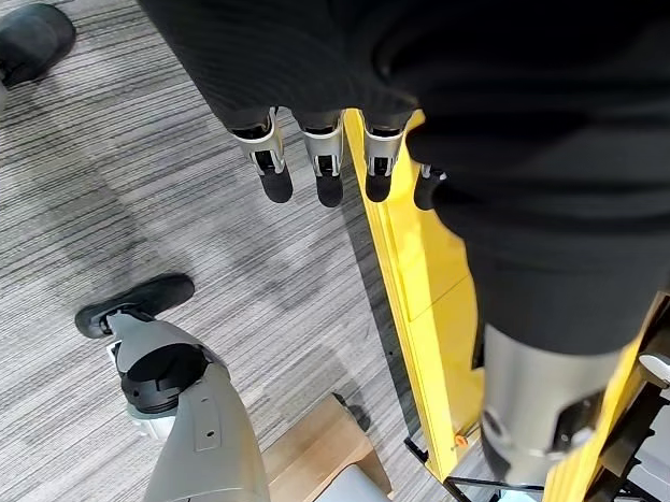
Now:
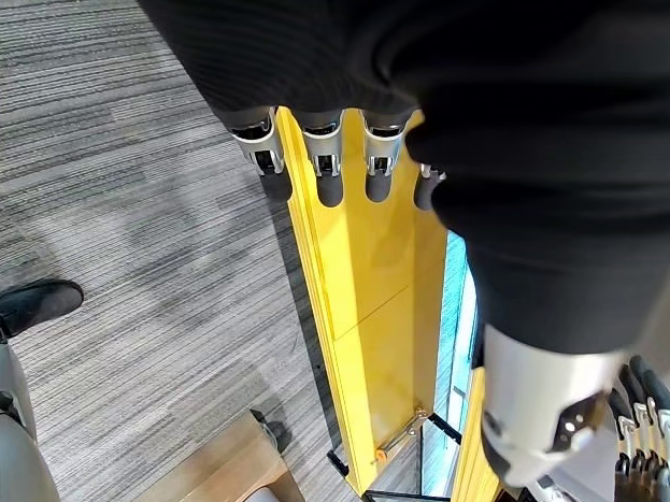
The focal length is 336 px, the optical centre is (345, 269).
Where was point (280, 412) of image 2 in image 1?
[358, 396]
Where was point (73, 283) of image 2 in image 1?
[186, 276]
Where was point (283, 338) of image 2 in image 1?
[357, 324]
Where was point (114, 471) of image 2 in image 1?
hidden
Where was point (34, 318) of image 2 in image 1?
[160, 307]
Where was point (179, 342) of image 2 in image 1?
[270, 328]
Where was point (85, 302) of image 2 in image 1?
[196, 293]
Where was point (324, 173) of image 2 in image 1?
on the gripper
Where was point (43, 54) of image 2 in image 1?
[152, 78]
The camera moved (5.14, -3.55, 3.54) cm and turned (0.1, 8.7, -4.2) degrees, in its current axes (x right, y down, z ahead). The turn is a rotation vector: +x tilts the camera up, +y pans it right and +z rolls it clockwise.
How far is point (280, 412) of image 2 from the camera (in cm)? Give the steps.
In image 1: (358, 396)
Lens distortion: small
Corrected for the turn = (358, 396) rotated by (-0.1, -8.7, 4.2) degrees = (297, 396)
Disparity in x = 297 - 280 = 17 px
Pixels from centre = 297 - 345 = -48 px
Depth = (focal length * move right - pixels from centre * move ahead) / disparity = (336 * 5.14 - (-48) * 3.54) / 17 = (1727.04 - (-169.92)) / 17 = 1896.96 / 17 = 111.6 cm
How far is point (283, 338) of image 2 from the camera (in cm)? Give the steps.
In image 1: (357, 324)
Lens distortion: small
Corrected for the turn = (357, 324) rotated by (-0.1, -8.7, 4.2) degrees = (302, 324)
Disparity in x = 302 - 283 = 19 px
Pixels from centre = 302 - 345 = -43 px
Depth = (focal length * move right - pixels from centre * move ahead) / disparity = (336 * 5.14 - (-43) * 3.54) / 19 = (1727.04 - (-152.22)) / 19 = 1879.26 / 19 = 98.9 cm
